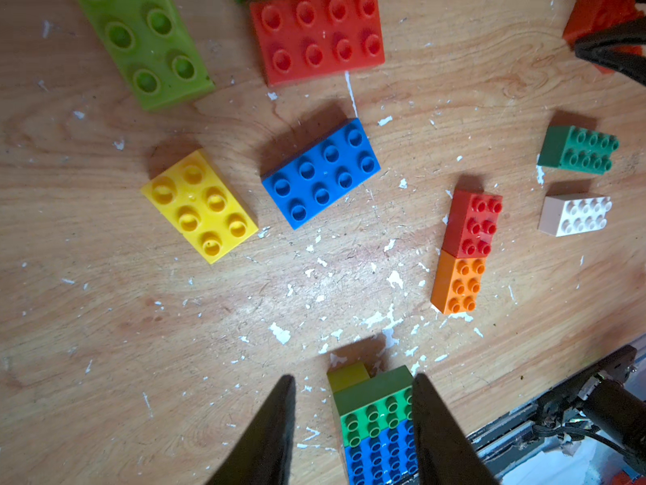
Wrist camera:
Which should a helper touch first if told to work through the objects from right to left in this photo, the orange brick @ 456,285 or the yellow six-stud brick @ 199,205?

The orange brick.

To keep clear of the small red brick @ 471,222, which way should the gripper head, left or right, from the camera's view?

Left.

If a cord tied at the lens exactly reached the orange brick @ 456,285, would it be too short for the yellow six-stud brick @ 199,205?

No.

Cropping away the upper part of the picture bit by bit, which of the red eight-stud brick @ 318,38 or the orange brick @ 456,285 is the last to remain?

The orange brick.

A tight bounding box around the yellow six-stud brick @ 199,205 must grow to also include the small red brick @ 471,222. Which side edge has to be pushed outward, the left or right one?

Right.

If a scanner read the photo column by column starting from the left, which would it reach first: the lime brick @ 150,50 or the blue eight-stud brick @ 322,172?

The lime brick.

